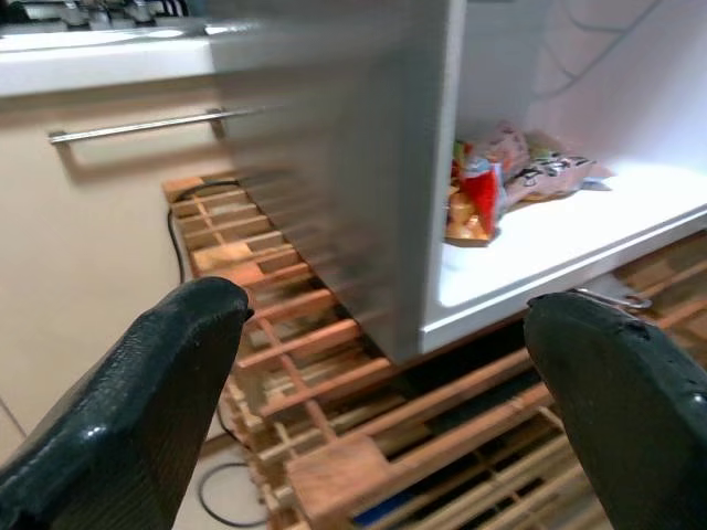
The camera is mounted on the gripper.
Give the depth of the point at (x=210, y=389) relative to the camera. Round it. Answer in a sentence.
The depth of the point at (x=210, y=389) is 8 cm.

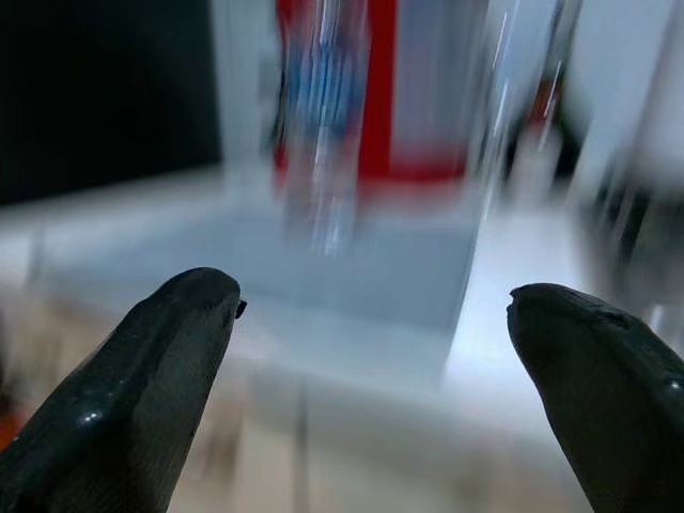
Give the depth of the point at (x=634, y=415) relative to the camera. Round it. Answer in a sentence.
The depth of the point at (x=634, y=415) is 6 cm.

